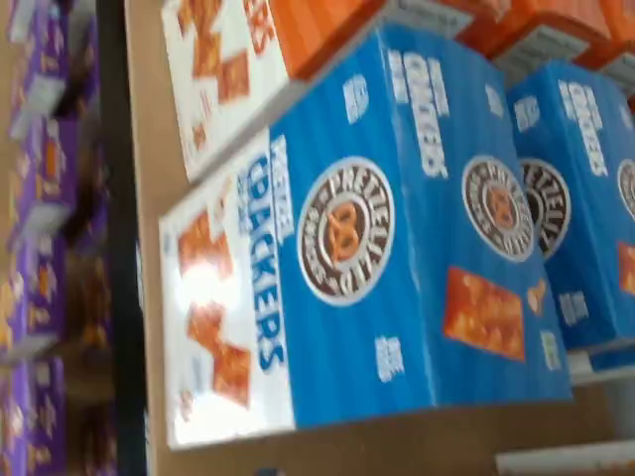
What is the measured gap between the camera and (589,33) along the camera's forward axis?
31.5 centimetres

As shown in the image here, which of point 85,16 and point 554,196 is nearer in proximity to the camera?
point 554,196

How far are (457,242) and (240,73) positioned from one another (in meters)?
0.203

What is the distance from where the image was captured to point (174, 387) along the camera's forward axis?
340mm

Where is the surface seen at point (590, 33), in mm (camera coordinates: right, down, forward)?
(138, -113, 315)

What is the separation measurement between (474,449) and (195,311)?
27.3cm

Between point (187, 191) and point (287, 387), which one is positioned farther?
point (187, 191)

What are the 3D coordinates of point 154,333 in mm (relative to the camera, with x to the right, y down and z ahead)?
(-103, 51, 359)

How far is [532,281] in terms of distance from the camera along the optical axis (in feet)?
0.724

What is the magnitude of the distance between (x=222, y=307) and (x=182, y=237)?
71mm

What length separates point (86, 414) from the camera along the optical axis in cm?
89.7

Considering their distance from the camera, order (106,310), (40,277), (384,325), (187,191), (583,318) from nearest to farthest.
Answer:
(384,325)
(583,318)
(187,191)
(40,277)
(106,310)

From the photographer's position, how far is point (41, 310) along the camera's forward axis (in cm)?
75.1

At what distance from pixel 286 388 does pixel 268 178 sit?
0.096 m

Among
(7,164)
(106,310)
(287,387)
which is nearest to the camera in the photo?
(287,387)

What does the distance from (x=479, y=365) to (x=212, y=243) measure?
170 millimetres

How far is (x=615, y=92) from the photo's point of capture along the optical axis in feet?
1.090

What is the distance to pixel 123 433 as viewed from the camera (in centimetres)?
37.5

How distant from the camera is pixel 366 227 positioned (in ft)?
0.716

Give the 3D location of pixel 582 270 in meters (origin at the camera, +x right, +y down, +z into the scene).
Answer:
(0.115, 0.010, 0.270)

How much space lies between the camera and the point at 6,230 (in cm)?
94.8

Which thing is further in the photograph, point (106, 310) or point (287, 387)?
point (106, 310)
